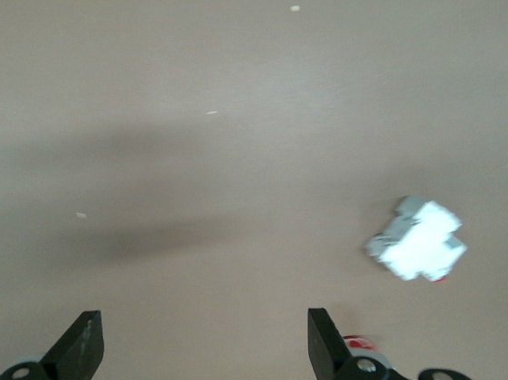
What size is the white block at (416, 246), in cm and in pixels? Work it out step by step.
Real size ≈ 8.3 cm
Opposite edges: (395, 275), (445, 207)
Size in pixels = √((445 − 395)² + (275 − 207)²) = 84 px
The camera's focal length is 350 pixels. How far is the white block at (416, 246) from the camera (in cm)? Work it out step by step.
Distance = focal length × real size ÷ size in pixels = 350 × 8.3 ÷ 84 = 34.6 cm
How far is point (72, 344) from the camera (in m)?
0.120
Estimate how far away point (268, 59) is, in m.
0.340
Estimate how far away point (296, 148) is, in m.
0.357
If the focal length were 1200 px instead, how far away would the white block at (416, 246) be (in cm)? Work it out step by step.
Distance = focal length × real size ÷ size in pixels = 1200 × 8.3 ÷ 84 = 118.6 cm
